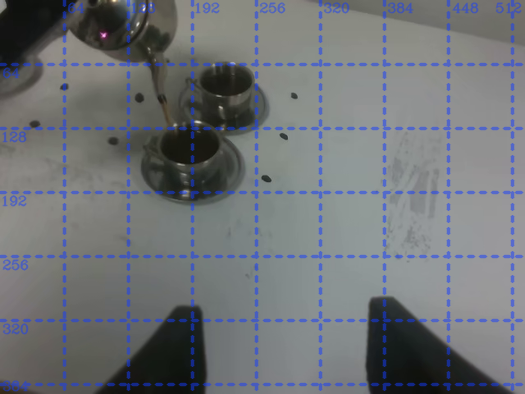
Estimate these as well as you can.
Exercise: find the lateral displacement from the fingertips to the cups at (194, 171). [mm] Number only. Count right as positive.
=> -63
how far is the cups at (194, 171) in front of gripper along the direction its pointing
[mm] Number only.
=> 313
